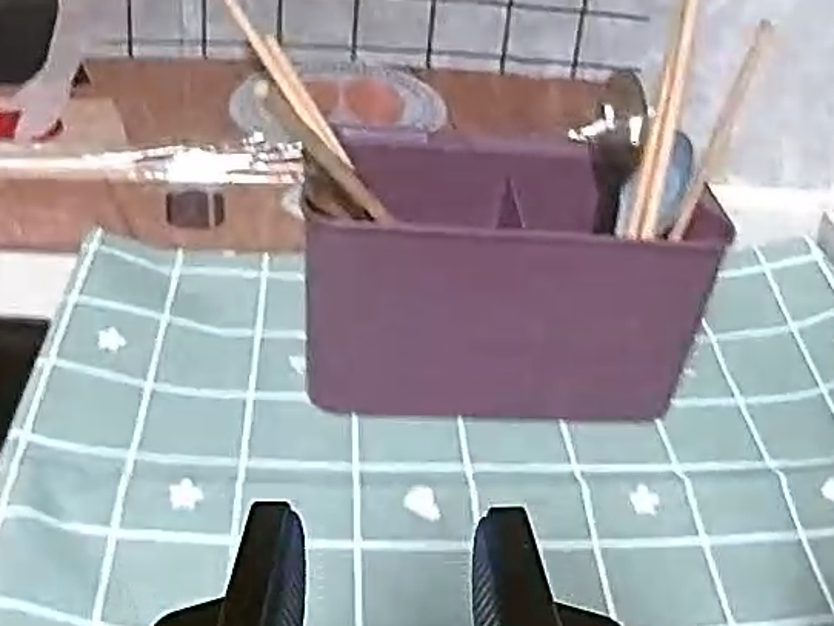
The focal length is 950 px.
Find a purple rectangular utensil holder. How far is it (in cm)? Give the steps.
Location: (483, 302)
Endpoints: (307, 272), (711, 284)
Apparent span = sqrt((711 - 307)**2 + (284 - 272)**2) = 404 px
Actual span ~ 17.8 cm
Distance = focal length * actual span / apparent span = 950 * 17.8 / 404 = 41.9 cm
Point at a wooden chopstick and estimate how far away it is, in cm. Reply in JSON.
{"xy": [320, 142], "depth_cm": 43.1}
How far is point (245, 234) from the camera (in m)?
0.540
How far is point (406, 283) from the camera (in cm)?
40.1
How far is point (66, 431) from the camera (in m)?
0.407
